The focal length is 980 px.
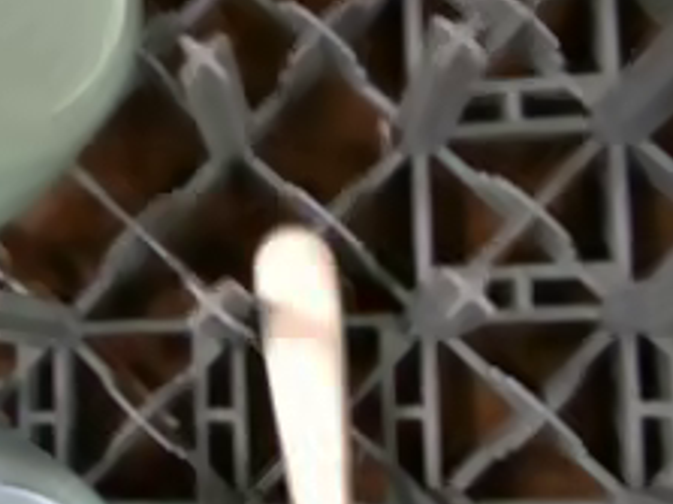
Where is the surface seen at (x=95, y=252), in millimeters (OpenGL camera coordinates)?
(-73, 0, -287)

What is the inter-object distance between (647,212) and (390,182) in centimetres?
7.1

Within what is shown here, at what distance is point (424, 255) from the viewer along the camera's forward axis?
284 mm

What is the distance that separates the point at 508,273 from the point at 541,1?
0.078 metres

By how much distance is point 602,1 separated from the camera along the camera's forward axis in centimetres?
29.9

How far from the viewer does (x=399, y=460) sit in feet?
0.921

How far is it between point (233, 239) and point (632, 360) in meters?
0.114

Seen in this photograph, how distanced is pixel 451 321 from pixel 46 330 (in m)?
0.107

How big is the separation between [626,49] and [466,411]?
112 millimetres

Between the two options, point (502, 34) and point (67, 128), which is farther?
point (502, 34)

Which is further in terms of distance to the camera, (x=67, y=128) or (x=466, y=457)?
(x=466, y=457)

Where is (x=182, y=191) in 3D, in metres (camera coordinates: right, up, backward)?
(-0.045, 0.018, -0.283)

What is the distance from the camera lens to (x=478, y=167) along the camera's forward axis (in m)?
0.292

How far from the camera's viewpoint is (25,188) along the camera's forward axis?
21.6cm

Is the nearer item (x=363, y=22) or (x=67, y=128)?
(x=67, y=128)

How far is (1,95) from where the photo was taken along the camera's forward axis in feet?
0.682

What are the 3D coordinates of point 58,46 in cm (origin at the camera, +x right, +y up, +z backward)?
(-6.4, 4.7, -22.0)

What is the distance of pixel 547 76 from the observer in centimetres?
29.2

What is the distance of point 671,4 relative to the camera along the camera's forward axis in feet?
0.963

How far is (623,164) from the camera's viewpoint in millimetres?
292

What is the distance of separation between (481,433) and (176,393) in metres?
0.086
